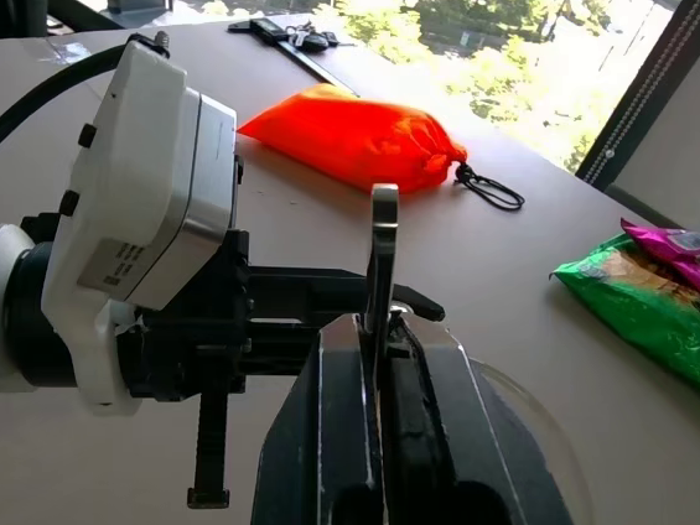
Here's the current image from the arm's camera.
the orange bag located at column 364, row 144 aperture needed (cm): 8
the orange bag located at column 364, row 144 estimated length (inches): 7
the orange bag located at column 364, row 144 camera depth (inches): 17
